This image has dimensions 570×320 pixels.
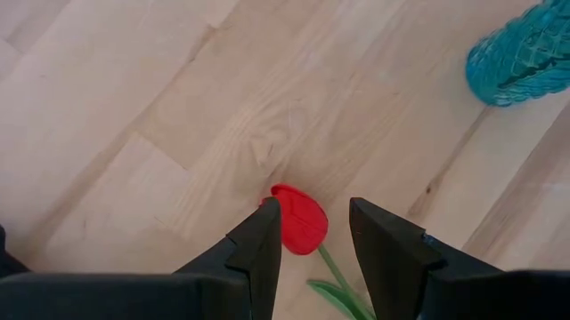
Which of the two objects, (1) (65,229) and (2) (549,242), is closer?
(1) (65,229)

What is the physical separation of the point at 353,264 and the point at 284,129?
11.2 centimetres

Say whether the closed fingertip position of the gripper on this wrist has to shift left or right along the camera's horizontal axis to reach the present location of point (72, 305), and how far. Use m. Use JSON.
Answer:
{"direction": "left", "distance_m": 0.037}

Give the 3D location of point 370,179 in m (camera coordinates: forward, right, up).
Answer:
(0.215, 0.061, -0.012)

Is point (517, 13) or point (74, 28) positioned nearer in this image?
point (74, 28)

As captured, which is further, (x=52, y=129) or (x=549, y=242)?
(x=549, y=242)

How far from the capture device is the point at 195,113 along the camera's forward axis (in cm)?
20.8

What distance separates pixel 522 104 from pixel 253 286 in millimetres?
261

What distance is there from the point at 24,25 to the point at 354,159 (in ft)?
0.834

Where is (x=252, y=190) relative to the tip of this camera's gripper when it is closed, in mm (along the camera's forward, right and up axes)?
(100, -35, -1)

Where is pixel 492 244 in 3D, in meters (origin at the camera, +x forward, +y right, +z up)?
(0.219, 0.157, -0.063)

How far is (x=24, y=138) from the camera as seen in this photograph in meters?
0.201

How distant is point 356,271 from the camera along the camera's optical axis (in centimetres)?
21.3

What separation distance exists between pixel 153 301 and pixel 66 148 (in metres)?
0.220

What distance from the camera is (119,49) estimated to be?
8.10 inches

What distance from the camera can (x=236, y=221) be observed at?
0.208 meters

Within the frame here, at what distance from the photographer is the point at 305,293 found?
21.0cm

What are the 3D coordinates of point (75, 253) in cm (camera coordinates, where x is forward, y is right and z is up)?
(20.1, -15.0, -6.4)

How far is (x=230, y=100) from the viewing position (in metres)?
0.210

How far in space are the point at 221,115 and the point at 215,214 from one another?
7.2 cm

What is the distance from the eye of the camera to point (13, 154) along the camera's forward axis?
200mm

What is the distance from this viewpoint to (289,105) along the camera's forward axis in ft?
0.696

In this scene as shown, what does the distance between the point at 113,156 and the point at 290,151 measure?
127mm

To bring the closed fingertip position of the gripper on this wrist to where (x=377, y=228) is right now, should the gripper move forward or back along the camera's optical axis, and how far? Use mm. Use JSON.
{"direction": "back", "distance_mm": 30}

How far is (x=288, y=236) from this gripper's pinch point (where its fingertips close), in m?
0.079
